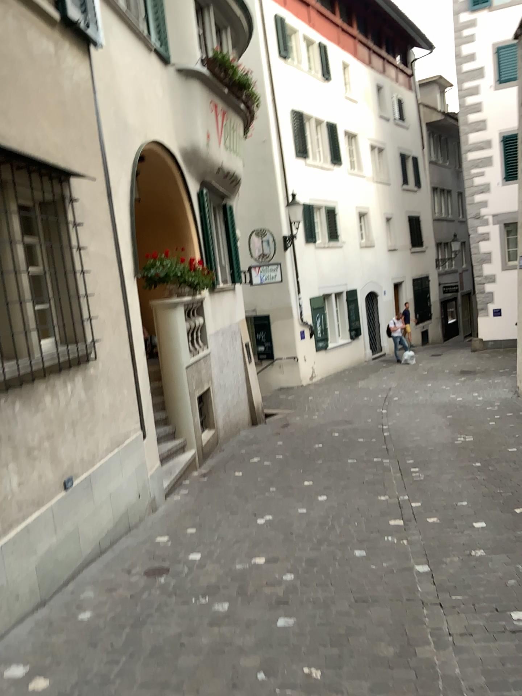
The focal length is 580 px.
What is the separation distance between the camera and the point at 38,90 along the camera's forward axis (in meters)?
4.33

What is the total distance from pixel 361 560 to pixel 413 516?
967 mm

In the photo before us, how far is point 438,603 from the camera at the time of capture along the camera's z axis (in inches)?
132

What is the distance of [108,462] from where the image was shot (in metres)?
4.88

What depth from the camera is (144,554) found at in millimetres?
4516

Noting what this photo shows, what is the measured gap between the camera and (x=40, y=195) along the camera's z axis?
4.21 meters

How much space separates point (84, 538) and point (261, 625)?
1.73m

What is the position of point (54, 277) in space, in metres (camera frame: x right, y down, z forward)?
(-1.52, -0.50, 4.27)

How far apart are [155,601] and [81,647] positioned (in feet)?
2.00

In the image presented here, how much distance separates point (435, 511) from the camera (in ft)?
16.3

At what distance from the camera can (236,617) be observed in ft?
11.0

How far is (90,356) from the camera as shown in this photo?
4.70m

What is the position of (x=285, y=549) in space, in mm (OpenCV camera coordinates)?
(177, 1532, 4391)

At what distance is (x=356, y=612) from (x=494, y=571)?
1023mm

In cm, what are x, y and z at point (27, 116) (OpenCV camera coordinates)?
(-167, -163, 414)

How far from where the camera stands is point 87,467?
4484 mm
